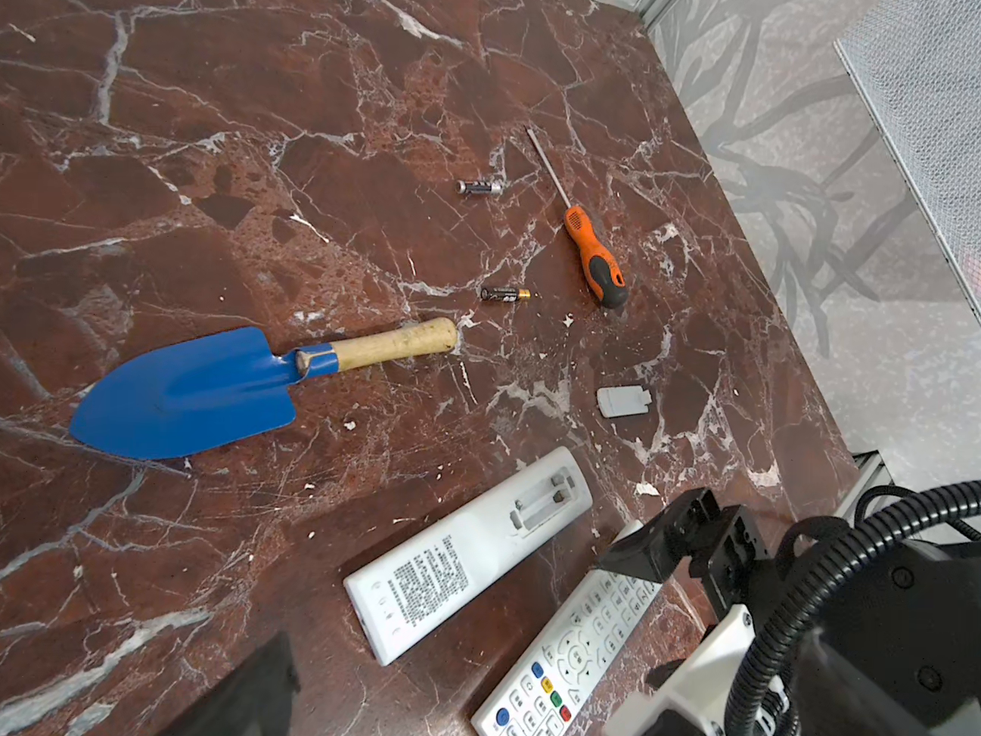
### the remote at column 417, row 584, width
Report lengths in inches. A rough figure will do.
2 inches.

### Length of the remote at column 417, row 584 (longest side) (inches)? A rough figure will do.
7 inches.

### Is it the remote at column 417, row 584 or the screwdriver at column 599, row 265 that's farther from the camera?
The screwdriver.

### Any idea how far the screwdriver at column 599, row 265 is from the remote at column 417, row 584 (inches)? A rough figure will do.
12 inches.

